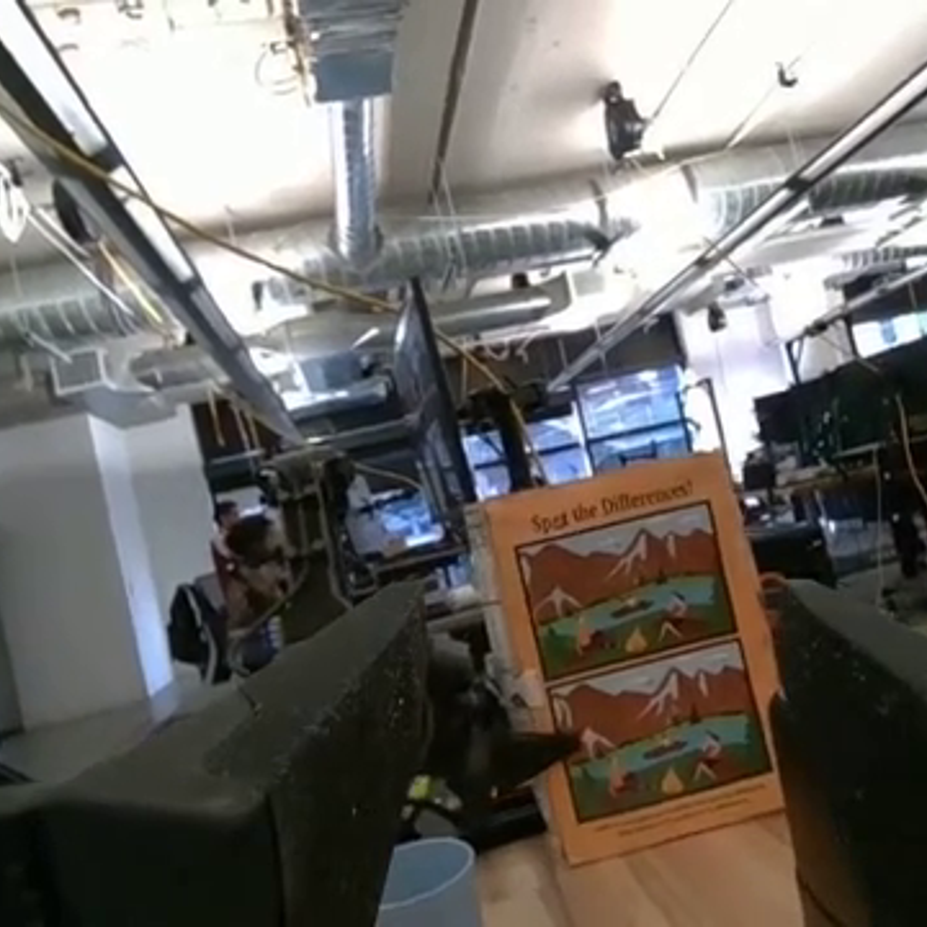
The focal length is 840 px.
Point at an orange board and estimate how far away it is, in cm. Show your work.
Pixel: (632, 629)
Endpoints: (594, 480), (683, 834)
Apparent span = √((683 - 594)² + (834 - 480)²) = 365 px
Actual span ≈ 27.2 cm
Distance from the camera = focal length · actual span / apparent span = 840 · 27.2 / 365 = 62.6 cm
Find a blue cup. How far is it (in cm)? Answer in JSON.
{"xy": [431, 858], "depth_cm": 51.0}
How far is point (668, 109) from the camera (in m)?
4.048
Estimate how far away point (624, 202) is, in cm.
455.4
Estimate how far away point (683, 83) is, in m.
3.845
